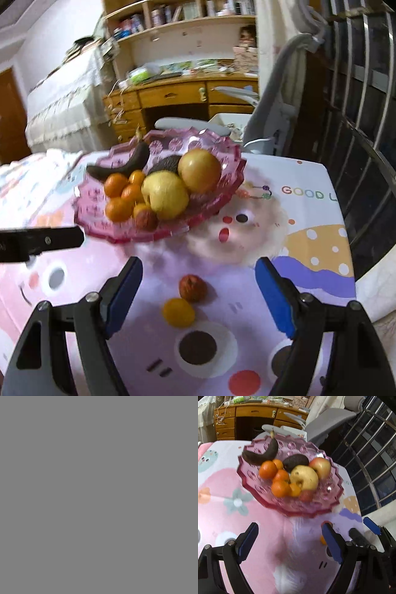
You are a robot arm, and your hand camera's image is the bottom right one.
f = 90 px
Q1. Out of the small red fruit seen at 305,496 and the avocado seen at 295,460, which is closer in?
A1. the small red fruit

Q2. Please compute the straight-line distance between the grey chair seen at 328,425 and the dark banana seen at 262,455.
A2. 44.9 cm

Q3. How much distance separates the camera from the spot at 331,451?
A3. 81.4 cm

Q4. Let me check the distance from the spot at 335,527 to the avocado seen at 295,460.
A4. 22.2 cm

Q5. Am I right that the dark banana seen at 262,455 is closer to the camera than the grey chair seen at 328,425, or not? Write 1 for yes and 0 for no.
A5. 1

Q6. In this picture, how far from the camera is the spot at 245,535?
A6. 7.7 cm

